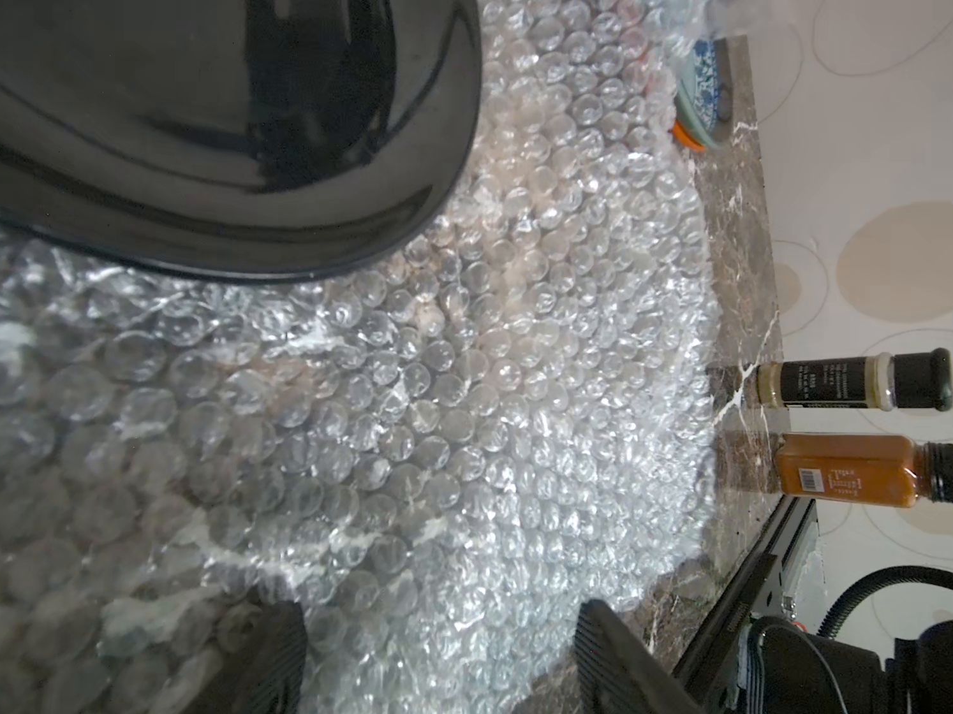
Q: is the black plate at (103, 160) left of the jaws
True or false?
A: true
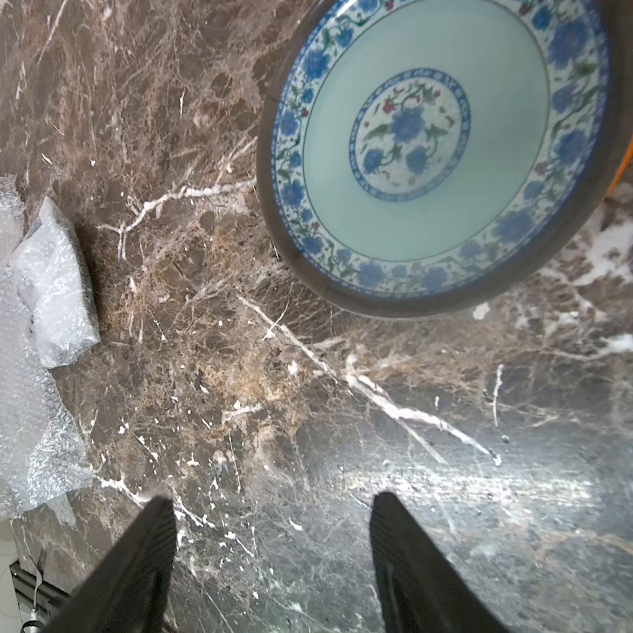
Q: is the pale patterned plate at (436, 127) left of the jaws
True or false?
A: false
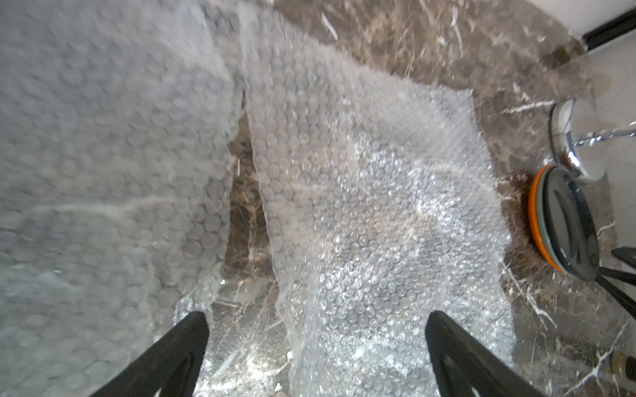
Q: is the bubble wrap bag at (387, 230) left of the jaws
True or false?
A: false
